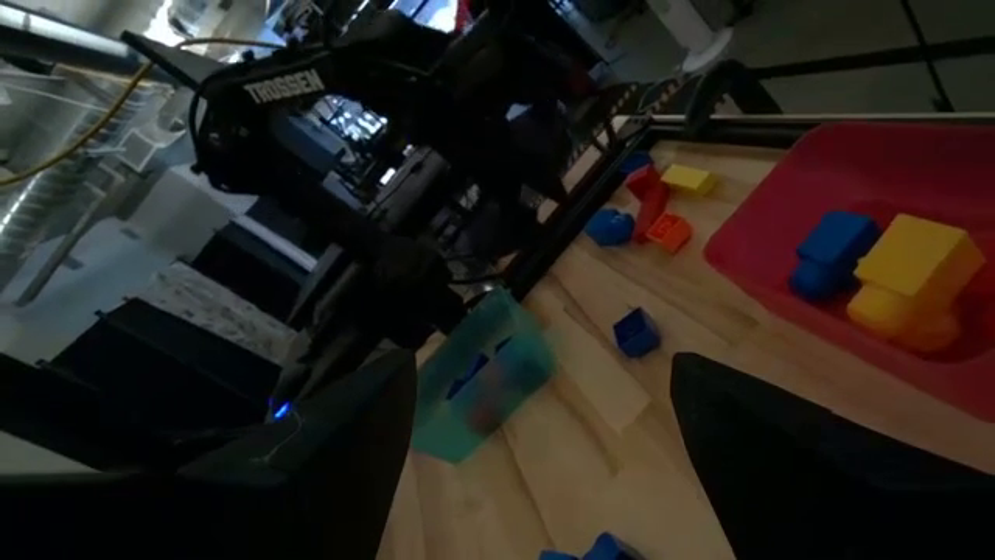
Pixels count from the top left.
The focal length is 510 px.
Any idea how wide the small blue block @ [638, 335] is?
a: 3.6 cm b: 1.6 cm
a
